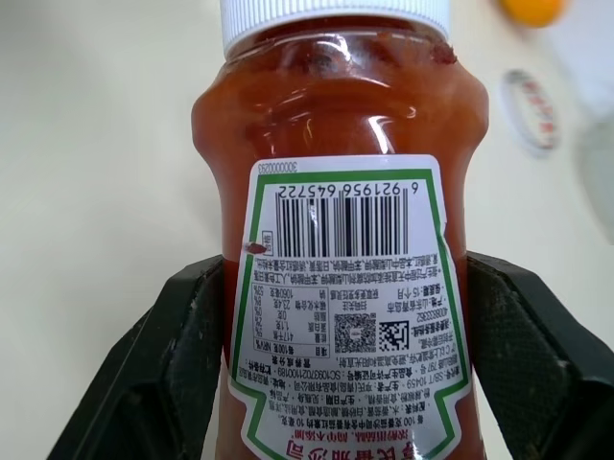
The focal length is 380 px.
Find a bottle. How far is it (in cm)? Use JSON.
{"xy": [341, 241], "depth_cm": 6.7}
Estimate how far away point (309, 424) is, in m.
0.070
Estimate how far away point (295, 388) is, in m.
0.070
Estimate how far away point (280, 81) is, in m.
0.068
